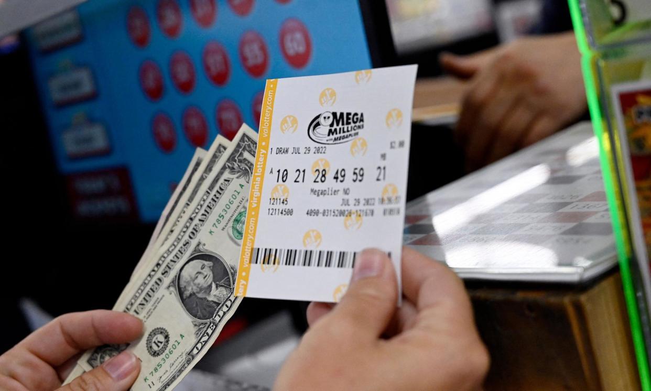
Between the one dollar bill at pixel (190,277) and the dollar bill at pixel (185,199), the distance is 4.0 centimetres.
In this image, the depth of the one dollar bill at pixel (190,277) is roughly 44.9 centimetres.
